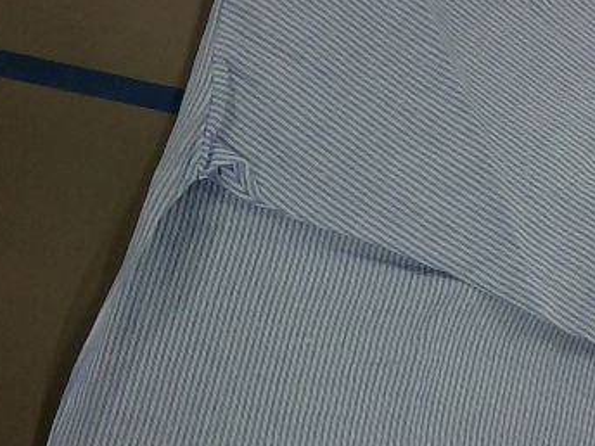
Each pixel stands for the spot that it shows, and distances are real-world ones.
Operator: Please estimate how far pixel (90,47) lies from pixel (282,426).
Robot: 6.1 inches
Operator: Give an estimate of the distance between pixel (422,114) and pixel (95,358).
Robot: 6.0 inches
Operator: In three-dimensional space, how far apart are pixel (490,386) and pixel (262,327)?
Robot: 3.6 inches
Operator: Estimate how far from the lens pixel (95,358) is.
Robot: 11.1 inches
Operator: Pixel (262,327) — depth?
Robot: 11.8 inches
